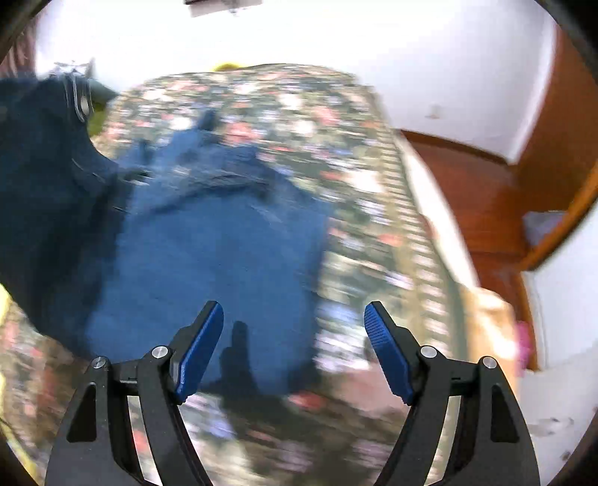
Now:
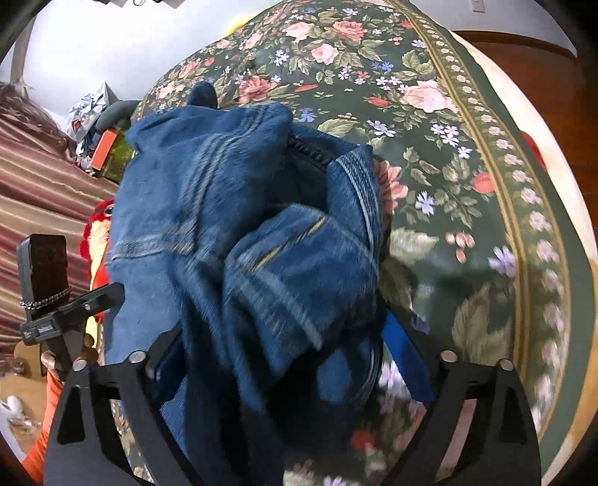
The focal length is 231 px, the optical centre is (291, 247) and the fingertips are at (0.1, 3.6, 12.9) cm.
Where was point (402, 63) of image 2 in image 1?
[356, 153]
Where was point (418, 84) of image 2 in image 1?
[363, 171]
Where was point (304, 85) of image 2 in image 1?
[282, 146]
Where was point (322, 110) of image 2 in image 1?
[296, 171]
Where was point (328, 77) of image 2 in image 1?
[302, 146]
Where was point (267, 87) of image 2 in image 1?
[252, 136]
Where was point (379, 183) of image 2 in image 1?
[324, 230]
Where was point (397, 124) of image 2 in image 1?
[341, 194]
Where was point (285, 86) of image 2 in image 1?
[267, 141]
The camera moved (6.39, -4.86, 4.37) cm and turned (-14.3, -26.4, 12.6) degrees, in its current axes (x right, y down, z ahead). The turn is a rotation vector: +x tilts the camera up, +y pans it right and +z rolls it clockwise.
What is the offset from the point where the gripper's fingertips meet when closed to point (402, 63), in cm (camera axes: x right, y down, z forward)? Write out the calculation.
Match in image 1: (356, 153)
Lens distortion: too large to triangulate
Depth ≈ 16.7 cm
Right of the camera ≈ 12.0 cm
Down from the camera ≈ -19.9 cm
From the fingertips = (right, down, depth) - fingertips = (12.0, -19.9, 16.7) - (0.1, 3.6, 12.9) = (11.9, -23.5, 3.8) cm
If I closed now, would that point be between the fingertips? no
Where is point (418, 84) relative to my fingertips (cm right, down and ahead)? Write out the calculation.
Match in image 1: (363, 171)
Lens distortion: too large to triangulate
Depth ≈ 15.6 cm
Right of the camera ≈ 12.3 cm
Down from the camera ≈ -15.8 cm
From the fingertips = (right, down, depth) - fingertips = (12.3, -15.8, 15.6) - (0.1, 3.6, 12.9) = (12.2, -19.4, 2.7) cm
If I closed now, would that point be between the fingertips? no
